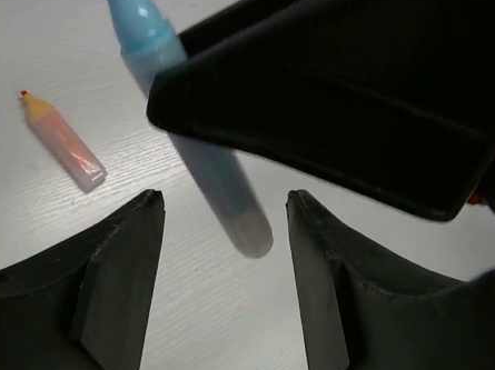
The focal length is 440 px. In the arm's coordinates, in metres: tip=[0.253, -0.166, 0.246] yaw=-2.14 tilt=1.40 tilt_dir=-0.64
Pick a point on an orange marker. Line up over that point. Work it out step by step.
Orange marker: at (49, 126)
Where the gripper would land: (224, 196)
Error right in the picture ≈ -0.076 m
Error up in the picture ≈ 0.134 m
Picture right, in the arm's axes = (cos(yaw), sin(yaw)) = (cos(-2.14), sin(-2.14)) = (-0.539, -0.842)
Picture up, in the arm's axes = (-sin(yaw), cos(yaw)) = (0.842, -0.539)
Move = error right × picture right + error up × picture up = -0.076 × (-0.539, -0.842) + 0.134 × (0.842, -0.539) = (0.154, -0.008) m
New position = tip + move = (0.253, -0.166) + (0.154, -0.008) = (0.407, -0.174) m
Distance to move = √(0.154² + (-0.008)²) = 0.154 m
Lined up before moving (within 0.02 m)? 0.154 ≥ 0.02, so no
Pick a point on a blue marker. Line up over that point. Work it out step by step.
Blue marker: at (152, 49)
Where the gripper would land: (224, 196)
Error right in the picture ≈ -0.037 m
Error up in the picture ≈ 0.012 m
Picture right, in the arm's axes = (cos(yaw), sin(yaw)) = (cos(-2.14), sin(-2.14)) = (-0.539, -0.842)
Picture up, in the arm's axes = (-sin(yaw), cos(yaw)) = (0.842, -0.539)
Move = error right × picture right + error up × picture up = -0.037 × (-0.539, -0.842) + 0.012 × (0.842, -0.539) = (0.030, 0.025) m
New position = tip + move = (0.253, -0.166) + (0.030, 0.025) = (0.283, -0.141) m
Distance to move = √(0.030² + 0.025²) = 0.039 m
Lined up before moving (within 0.02 m)? 0.039 ≥ 0.02, so no
